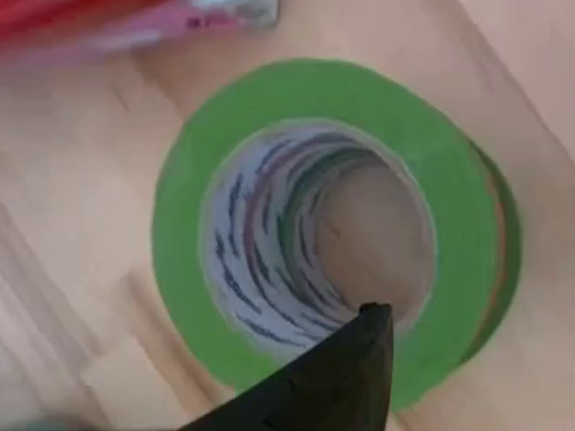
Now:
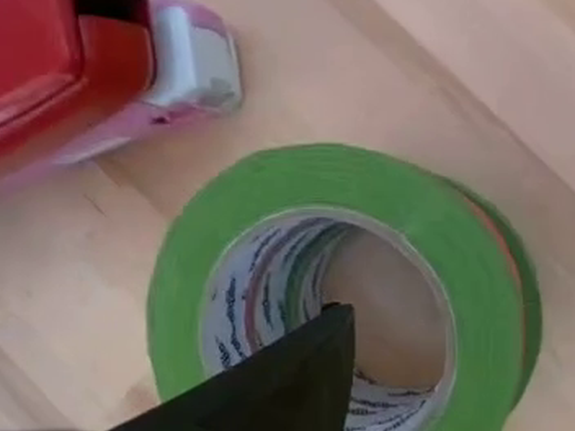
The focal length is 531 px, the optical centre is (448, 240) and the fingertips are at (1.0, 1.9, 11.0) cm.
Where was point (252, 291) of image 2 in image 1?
[255, 194]
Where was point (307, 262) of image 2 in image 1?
[312, 180]
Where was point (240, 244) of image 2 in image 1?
[252, 144]
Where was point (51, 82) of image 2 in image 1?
out of view
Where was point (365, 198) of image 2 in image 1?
[376, 120]
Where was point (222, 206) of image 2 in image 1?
[240, 106]
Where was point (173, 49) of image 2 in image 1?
out of view
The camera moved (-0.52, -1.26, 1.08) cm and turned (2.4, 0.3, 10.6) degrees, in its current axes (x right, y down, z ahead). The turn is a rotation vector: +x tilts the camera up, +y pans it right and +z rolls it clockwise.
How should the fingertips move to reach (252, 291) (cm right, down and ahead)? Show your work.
Same point in image 1: (255, 194)
Lens distortion: small
Corrected for the turn = (255, 194) rotated by (-2.4, -0.3, -10.6) degrees = (249, 253)
Disparity in y = 253 − 291 = -38 px
Pixels from centre = 253 − 240 = 13 px
Depth = (focal length × move down − pixels from centre × move ahead) ÷ disparity = (531 × (-1.26) − 13 × 1.08) ÷ (-38) = (-669.06 − 14.04) ÷ (-38) = -683.1 ÷ (-38) = 18.0 cm
Right of the camera = (x − centre x) × depth ÷ focal length = (252 − 448) × 18.0 ÷ 531 = -6.6 cm
Down from the camera = (y − centre y) × depth ÷ focal length = (291 − 240) × 18.0 ÷ 531 = 1.7 cm
Offset = (right, down, depth) − fingertips = (-6.6, 1.7, 18.0) − (1.0, 1.9, 11.0) = (-7.6, -0.2, 7.0) cm
Between the fingers? no
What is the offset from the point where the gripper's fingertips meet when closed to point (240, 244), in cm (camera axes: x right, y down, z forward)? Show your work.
Same point in image 1: (252, 144)
Lens distortion: small
Corrected for the turn = (252, 144) rotated by (-2.4, -0.3, -10.6) degrees = (238, 204)
Disparity in y = 204 − 244 = -40 px
Pixels from centre = 204 − 240 = -36 px
Depth = (focal length × move down − pixels from centre × move ahead) ÷ disparity = (531 × (-1.26) − (-36) × 1.08) ÷ (-40) = (-669.06 − (-38.88)) ÷ (-40) = -630.18 ÷ (-40) = 15.8 cm
Right of the camera = (x − centre x) × depth ÷ focal length = (240 − 448) × 15.8 ÷ 531 = -6.2 cm
Down from the camera = (y − centre y) × depth ÷ focal length = (244 − 240) × 15.8 ÷ 531 = 0.1 cm
Offset = (right, down, depth) − fingertips = (-6.2, 0.1, 15.8) − (1.0, 1.9, 11.0) = (-7.2, -1.8, 4.8) cm
Between the fingers? no
